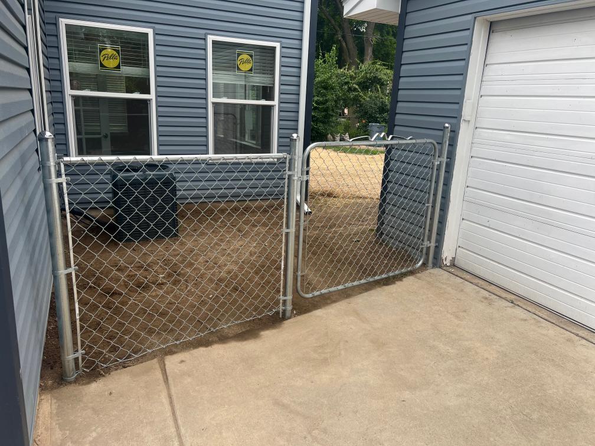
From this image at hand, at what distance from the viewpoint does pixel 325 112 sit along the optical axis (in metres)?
16.0

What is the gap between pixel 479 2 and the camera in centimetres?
357

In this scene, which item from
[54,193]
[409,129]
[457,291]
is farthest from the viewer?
[409,129]

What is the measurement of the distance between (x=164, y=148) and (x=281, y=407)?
453cm

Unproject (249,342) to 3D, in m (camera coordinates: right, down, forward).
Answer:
(-0.31, 0.77, 2.82)

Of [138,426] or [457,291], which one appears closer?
[138,426]

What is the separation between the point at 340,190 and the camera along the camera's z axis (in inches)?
325

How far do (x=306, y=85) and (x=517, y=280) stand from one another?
163 inches

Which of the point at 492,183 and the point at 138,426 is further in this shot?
the point at 492,183

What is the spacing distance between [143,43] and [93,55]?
2.01 ft

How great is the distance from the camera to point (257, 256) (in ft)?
14.4

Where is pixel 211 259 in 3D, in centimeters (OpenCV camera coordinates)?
(-85, 36, 430)

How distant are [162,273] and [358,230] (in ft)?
8.41

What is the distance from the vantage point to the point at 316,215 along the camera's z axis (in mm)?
6328

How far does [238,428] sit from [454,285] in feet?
7.95

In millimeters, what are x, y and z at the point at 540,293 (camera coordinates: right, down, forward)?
(1906, 554, 3441)

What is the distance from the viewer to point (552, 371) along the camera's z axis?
2.61 meters

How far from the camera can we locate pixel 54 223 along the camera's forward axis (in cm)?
207

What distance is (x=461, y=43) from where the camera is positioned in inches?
148

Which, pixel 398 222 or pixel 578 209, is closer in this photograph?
pixel 578 209

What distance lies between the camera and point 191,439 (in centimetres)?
198

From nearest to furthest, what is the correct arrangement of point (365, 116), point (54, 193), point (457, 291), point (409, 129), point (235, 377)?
point (54, 193) < point (235, 377) < point (457, 291) < point (409, 129) < point (365, 116)

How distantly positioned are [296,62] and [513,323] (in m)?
4.68
